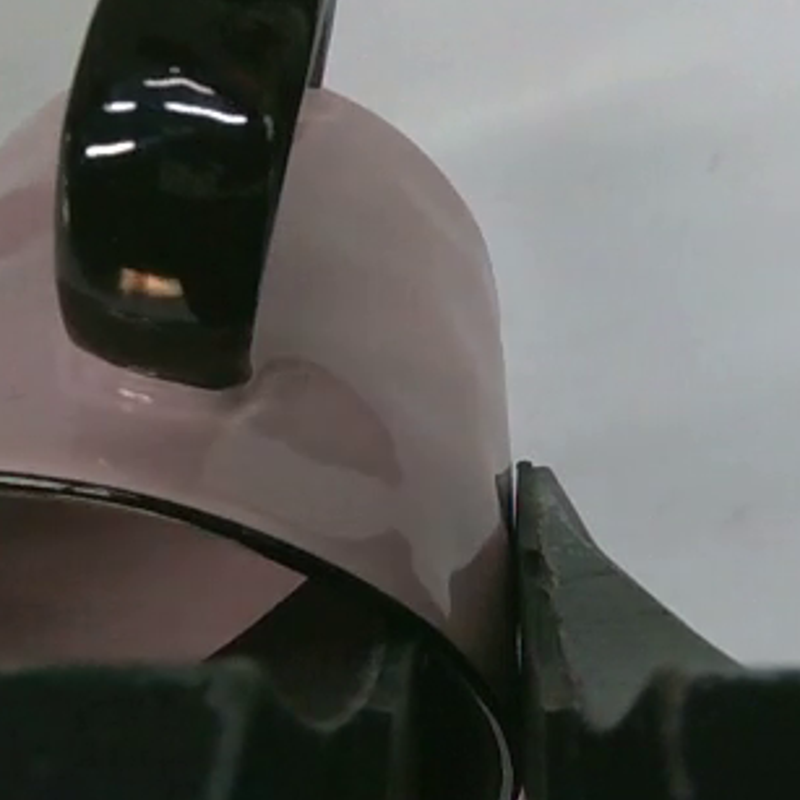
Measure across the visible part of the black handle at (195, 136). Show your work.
Actual size ≈ 1.5 cm
Endpoints: (69, 106), (287, 158)
Size in the image = √((287 - 69)² + (158 - 106)²) = 224 px
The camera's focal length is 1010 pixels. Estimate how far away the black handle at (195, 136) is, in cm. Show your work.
Depth = focal length · actual size / size in the image = 1010 · 1.5 / 224 = 6.8 cm
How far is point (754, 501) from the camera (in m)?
0.443
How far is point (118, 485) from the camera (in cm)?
7.8
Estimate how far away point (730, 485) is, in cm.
44.3
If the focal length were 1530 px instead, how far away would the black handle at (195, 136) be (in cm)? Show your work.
Depth = focal length · actual size / size in the image = 1530 · 1.5 / 224 = 10.2 cm
